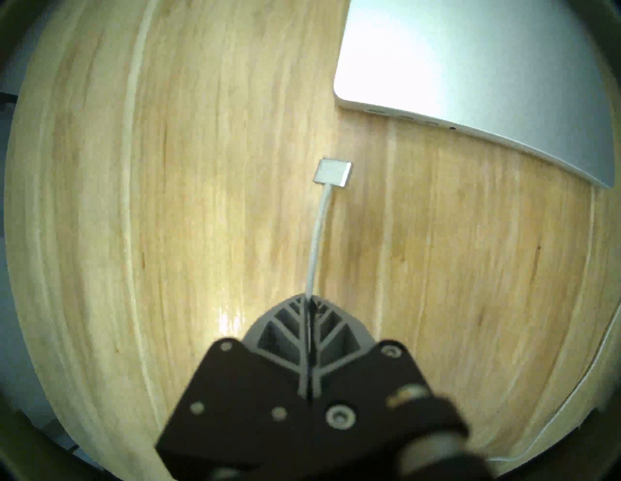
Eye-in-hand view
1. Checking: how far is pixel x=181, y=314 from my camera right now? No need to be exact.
Seen from the camera, pixel x=181, y=314 lies at a depth of 7 in.
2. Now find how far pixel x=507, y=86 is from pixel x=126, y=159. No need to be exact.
Taking depth into account, pixel x=126, y=159 and pixel x=507, y=86 are 11 in apart.
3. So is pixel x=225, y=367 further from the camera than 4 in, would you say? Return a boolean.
false
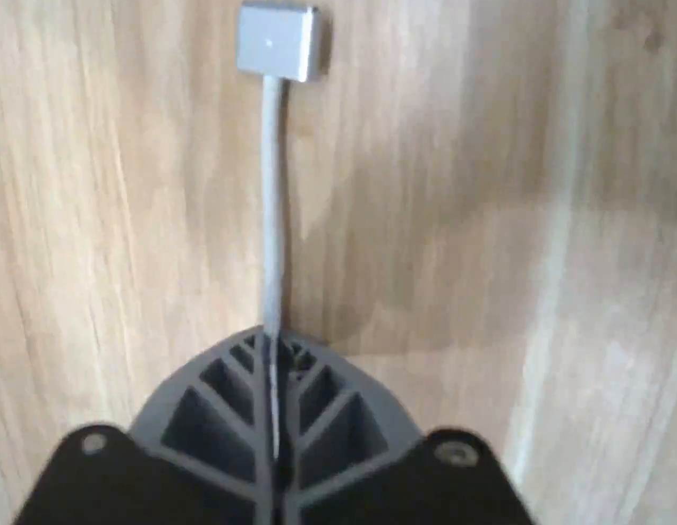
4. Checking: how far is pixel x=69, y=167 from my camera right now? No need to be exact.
Seen from the camera, pixel x=69, y=167 lies at a depth of 5 in.
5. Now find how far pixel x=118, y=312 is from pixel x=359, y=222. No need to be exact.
Taking depth into account, pixel x=359, y=222 and pixel x=118, y=312 are 3 in apart.
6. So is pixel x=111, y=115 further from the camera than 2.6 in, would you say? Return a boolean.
true
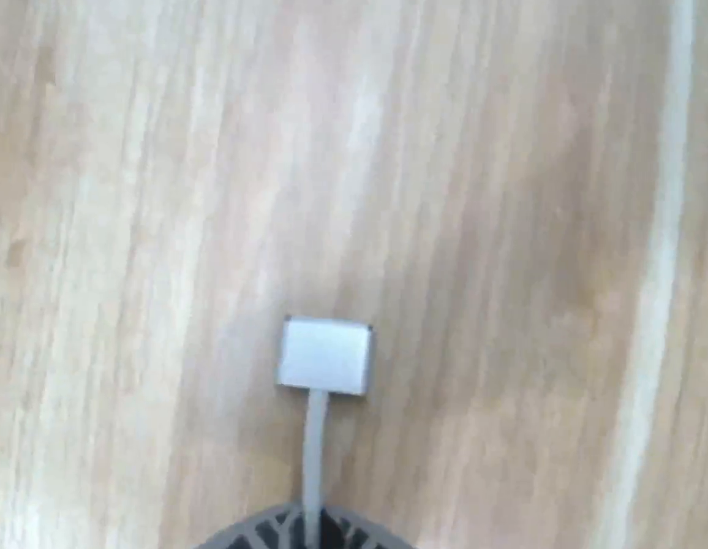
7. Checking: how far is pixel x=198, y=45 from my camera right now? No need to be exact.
Seen from the camera, pixel x=198, y=45 lies at a depth of 5 in.
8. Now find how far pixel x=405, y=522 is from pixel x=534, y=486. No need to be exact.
Taking depth into account, pixel x=534, y=486 and pixel x=405, y=522 are 1 in apart.
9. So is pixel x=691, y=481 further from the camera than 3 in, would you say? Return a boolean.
true
